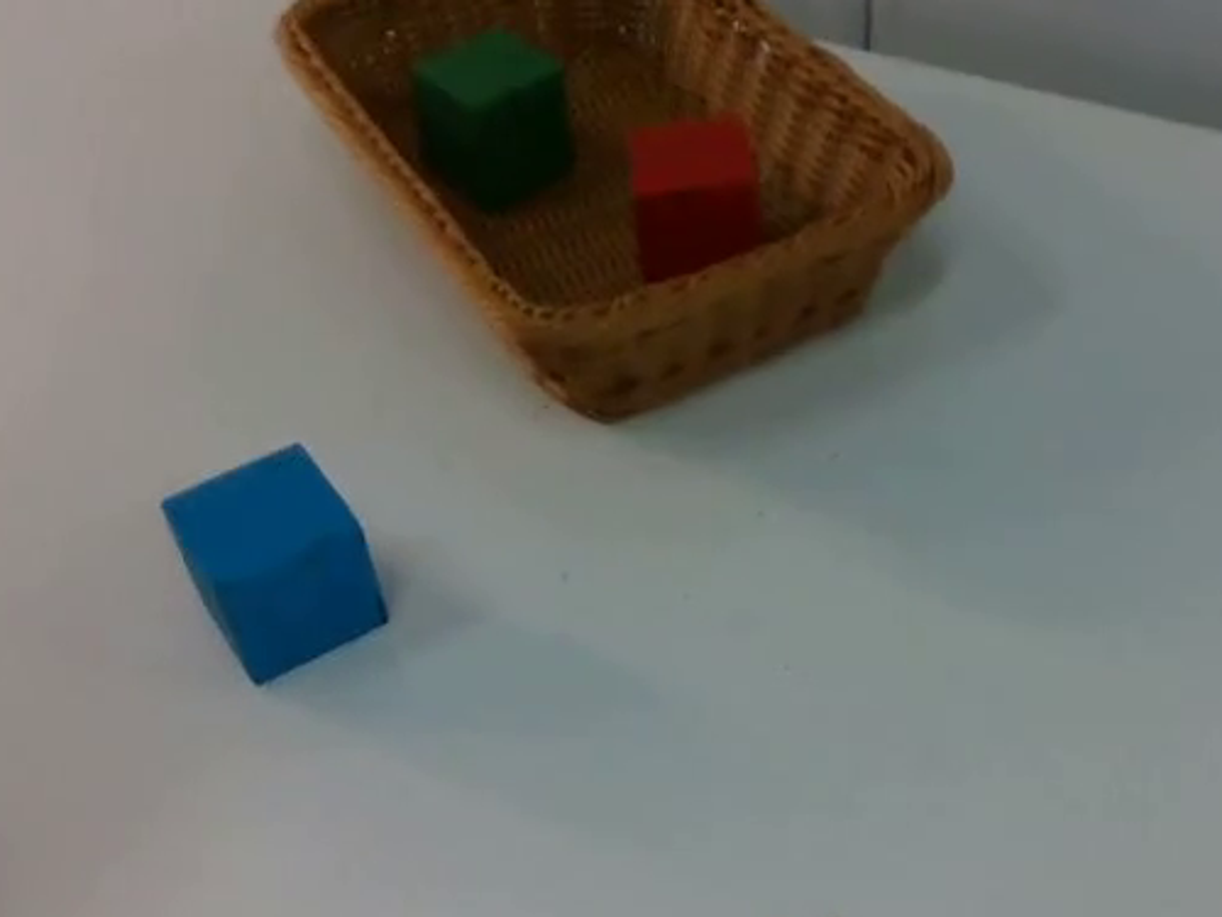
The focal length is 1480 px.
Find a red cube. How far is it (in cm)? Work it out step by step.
Position in the image: (692, 169)
Endpoints: (633, 204), (759, 190)
Size in the image = √((759 − 633)² + (204 − 190)²) = 127 px
True size ≈ 4.9 cm
Distance from the camera = focal length × true size / size in the image = 1480 × 4.9 / 127 = 57.1 cm
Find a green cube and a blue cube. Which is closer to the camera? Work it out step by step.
Green cube: at (487, 96), depth ≈ 62.5 cm
Blue cube: at (274, 551), depth ≈ 47.6 cm
Compare the depths: 47.6 < 62.5
Answer: blue cube
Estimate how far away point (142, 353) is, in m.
0.62
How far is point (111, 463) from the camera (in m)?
0.57
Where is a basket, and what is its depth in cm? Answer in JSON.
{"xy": [617, 343], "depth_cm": 53.2}
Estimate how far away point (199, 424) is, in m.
0.59
